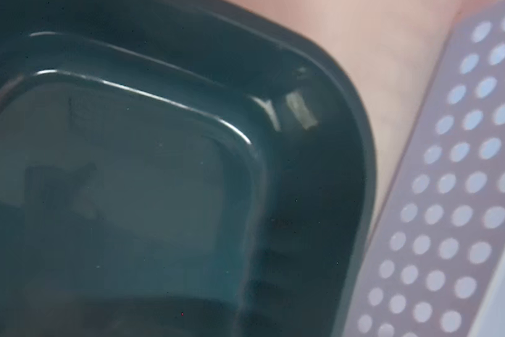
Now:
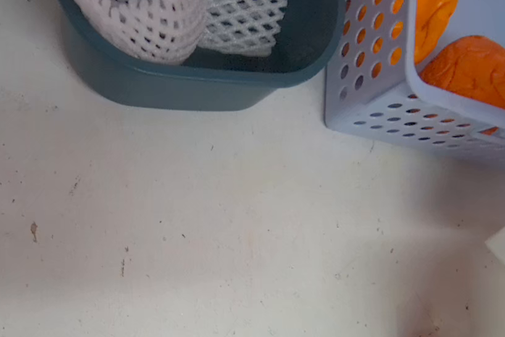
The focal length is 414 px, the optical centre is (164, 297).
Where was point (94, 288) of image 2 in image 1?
out of view
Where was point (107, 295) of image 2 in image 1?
out of view
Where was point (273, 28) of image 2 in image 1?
out of view
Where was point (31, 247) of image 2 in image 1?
out of view
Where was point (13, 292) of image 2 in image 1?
out of view
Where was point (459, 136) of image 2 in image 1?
out of view
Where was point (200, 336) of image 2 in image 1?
out of view
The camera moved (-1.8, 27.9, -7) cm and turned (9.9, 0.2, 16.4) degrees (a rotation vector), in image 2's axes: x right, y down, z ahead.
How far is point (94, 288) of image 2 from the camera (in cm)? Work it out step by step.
Match in image 1: out of view, so can't triangulate
Depth ~ 25.2 cm
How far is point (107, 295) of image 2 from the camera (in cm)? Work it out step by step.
Match in image 1: out of view, so can't triangulate
Depth ~ 25.4 cm
